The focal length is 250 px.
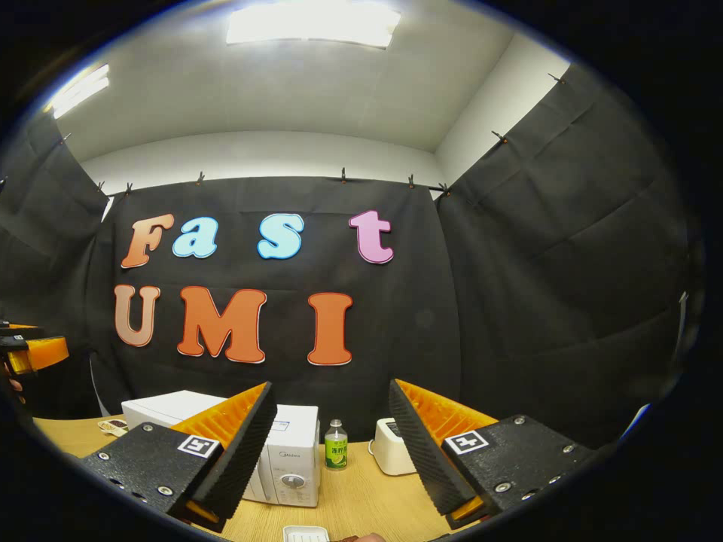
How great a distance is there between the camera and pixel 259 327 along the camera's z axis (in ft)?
2.579

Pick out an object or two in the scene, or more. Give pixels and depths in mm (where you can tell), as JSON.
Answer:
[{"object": "green bottle", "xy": [336, 445], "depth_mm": 472}, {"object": "toaster", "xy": [389, 446], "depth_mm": 437}, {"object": "white tray", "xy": [306, 534]}, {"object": "microwave", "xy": [294, 452], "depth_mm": 275}]

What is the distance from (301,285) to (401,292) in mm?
394

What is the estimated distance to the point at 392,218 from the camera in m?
1.100

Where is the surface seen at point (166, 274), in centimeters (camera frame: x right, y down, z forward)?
(-79.4, 1.1, 74.4)

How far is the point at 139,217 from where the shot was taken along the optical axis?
31.32 inches

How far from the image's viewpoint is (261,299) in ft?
2.701

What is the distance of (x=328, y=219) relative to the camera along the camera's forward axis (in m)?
1.018

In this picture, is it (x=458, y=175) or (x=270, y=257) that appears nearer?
(x=270, y=257)

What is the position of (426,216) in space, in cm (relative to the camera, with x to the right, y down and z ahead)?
(33.1, -30.7, 114.0)

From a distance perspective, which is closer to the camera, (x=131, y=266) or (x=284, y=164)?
(x=131, y=266)

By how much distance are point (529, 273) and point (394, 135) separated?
84.73 inches

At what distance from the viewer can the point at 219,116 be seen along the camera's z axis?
59.71 inches

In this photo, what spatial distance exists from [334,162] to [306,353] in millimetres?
1845

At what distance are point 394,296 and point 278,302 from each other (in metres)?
0.448

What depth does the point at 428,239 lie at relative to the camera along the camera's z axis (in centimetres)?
108.0

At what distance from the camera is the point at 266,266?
87.3 centimetres
